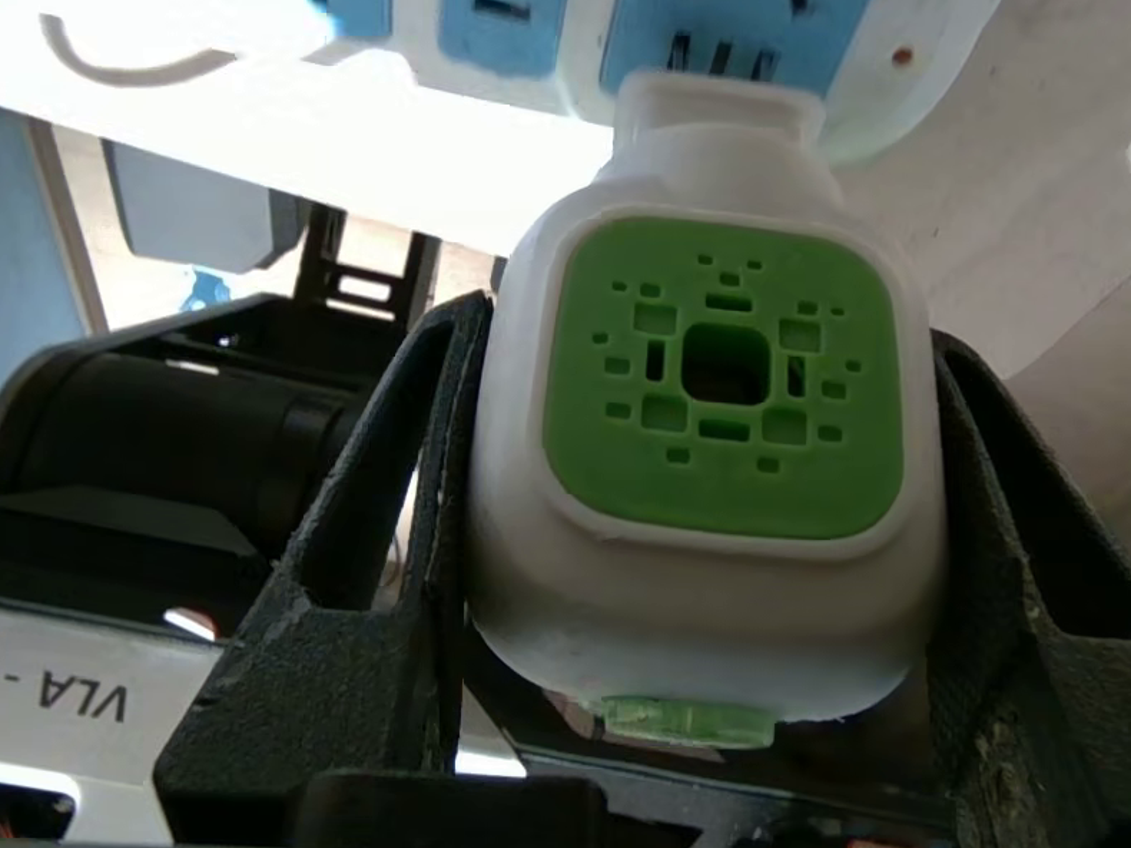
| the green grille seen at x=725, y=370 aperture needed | 40 millimetres |
